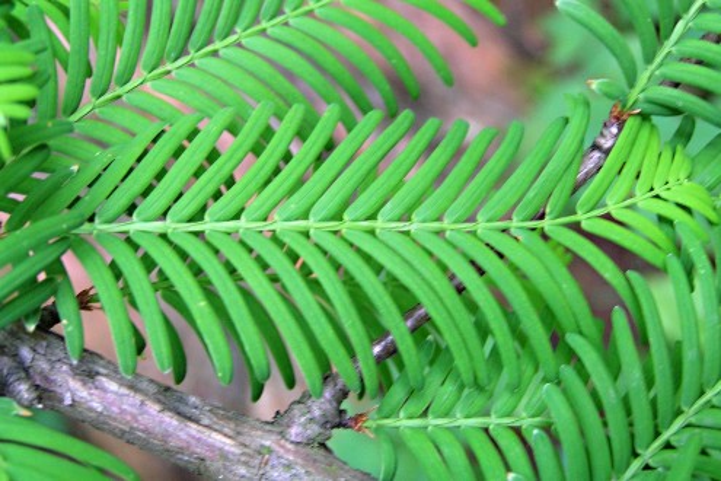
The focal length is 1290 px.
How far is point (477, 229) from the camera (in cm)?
15.3
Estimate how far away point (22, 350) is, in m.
0.152
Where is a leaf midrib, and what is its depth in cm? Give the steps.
Pixel: (360, 223)
Opposite edges: (72, 232), (683, 180)
Size in the image = √((683 - 72)² + (232 - 180)²) = 613 px
True size ≈ 7.2 cm
Depth = focal length × true size / size in the image = 1290 × 7.2 / 613 = 15.2 cm
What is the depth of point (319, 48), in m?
0.170
